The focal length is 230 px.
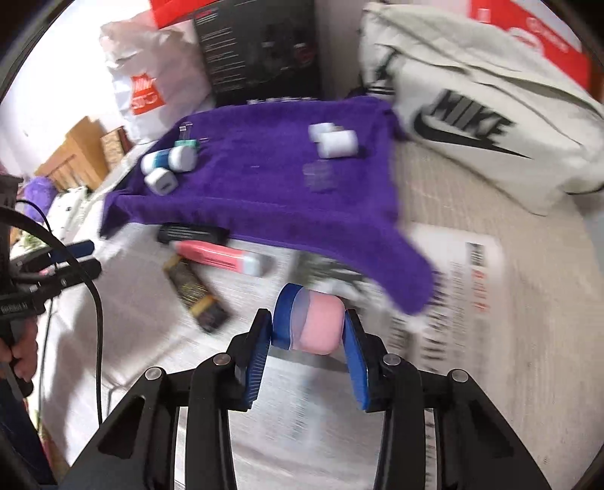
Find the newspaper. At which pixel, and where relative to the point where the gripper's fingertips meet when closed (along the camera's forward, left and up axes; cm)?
(286, 414), offset (-1.5, 1.3, -5.8)

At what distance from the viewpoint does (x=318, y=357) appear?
135 millimetres

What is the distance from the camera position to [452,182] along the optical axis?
20.9 centimetres

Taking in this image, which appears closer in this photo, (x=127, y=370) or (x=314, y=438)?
(x=314, y=438)

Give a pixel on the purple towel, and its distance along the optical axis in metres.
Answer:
(263, 189), 0.216 metres

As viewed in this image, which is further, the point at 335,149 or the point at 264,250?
the point at 335,149

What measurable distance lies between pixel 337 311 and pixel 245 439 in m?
0.099

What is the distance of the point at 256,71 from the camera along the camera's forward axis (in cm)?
28.4

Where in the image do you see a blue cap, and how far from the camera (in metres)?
(307, 323), 0.107 metres

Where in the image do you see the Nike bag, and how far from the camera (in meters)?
(471, 124), 0.167 meters

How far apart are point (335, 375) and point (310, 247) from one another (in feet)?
0.296

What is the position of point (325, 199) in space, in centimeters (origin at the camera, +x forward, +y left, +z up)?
(19.7, -1.6, 4.9)

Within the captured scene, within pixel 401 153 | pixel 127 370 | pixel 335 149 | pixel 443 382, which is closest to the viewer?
pixel 443 382

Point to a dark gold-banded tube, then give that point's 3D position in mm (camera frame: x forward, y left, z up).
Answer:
(197,293), at (156, 81, -27)

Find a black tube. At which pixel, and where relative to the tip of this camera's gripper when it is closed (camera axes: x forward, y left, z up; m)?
[192,234], offset (0.057, 0.102, 0.056)

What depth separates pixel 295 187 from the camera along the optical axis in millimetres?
212

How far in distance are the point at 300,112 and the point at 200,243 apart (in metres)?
0.221

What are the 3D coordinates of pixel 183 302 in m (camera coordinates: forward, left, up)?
(0.164, 0.099, -0.037)

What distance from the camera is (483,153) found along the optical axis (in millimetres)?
180

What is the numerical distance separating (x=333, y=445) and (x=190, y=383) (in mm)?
91

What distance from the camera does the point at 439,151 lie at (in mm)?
231

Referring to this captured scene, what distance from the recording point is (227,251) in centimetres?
16.6

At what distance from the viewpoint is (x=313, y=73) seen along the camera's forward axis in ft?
0.904
